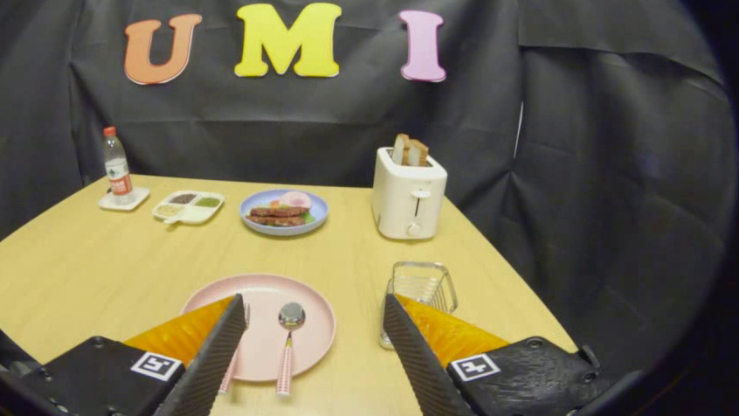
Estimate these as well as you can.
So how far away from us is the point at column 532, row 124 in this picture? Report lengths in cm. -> Around 88.2 cm.
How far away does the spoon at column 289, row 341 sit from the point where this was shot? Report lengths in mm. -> It's 300 mm away.
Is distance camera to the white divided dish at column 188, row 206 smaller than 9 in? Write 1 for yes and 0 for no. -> 0
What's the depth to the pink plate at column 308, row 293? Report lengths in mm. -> The pink plate at column 308, row 293 sits about 373 mm away.
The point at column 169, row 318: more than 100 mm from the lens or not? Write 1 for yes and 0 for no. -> 1
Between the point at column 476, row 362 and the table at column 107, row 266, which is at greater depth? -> Looks like the table at column 107, row 266.
